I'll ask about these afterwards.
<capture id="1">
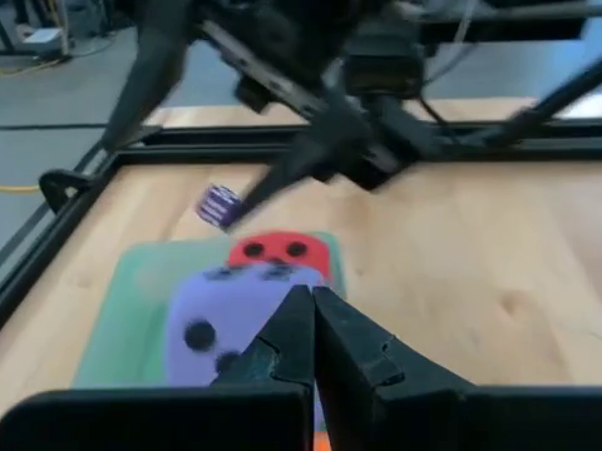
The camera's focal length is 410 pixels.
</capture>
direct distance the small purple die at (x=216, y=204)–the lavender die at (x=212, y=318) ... 2 inches
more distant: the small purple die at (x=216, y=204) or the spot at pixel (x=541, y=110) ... the spot at pixel (x=541, y=110)
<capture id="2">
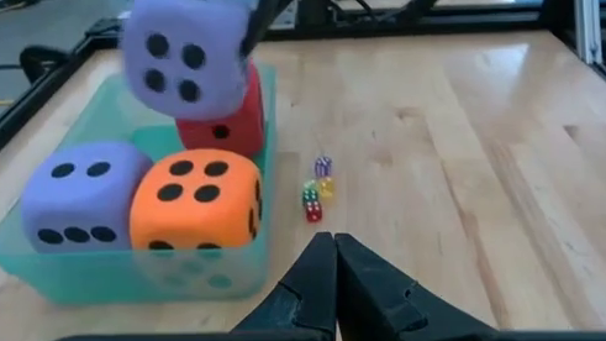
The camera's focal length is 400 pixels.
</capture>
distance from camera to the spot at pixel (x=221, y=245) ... 10 inches
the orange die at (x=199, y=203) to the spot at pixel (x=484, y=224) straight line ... 9 inches
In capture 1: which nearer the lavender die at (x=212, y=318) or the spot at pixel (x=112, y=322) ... the lavender die at (x=212, y=318)
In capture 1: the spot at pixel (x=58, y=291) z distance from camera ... 15 inches
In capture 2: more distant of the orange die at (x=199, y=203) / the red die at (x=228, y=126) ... the red die
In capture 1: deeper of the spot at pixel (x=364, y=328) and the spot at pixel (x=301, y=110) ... the spot at pixel (x=301, y=110)
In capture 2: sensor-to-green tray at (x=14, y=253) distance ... 10 inches
